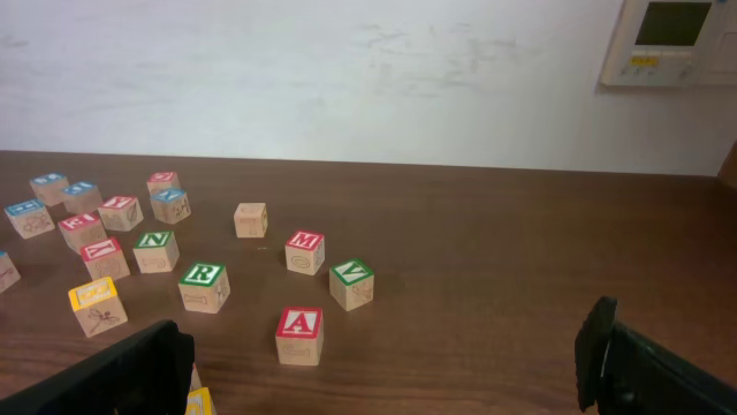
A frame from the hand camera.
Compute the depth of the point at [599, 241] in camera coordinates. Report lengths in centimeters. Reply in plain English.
The point at [599, 241] lies at roughly 44.8 centimeters from the camera.

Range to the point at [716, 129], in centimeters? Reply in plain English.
Relative to the camera, the point at [716, 129] sits at a depth of 58.4 centimeters.

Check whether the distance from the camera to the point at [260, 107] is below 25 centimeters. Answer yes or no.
No.

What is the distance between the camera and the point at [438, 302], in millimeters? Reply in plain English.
The distance between the lens and the point at [438, 302] is 350 millimeters.

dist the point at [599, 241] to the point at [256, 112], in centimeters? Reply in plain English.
The distance separating the point at [599, 241] and the point at [256, 112] is roughly 51.8 centimeters.

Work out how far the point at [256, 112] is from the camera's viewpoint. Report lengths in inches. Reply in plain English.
Looking through the camera, the point at [256, 112] is about 23.5 inches away.

